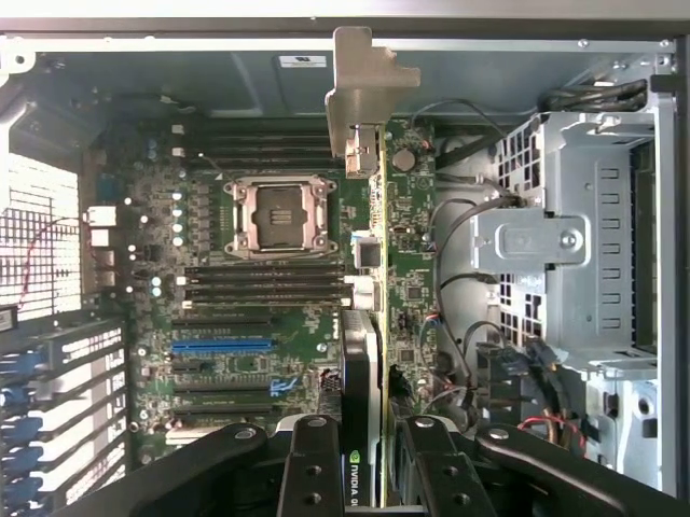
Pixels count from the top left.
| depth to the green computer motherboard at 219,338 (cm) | 39 |
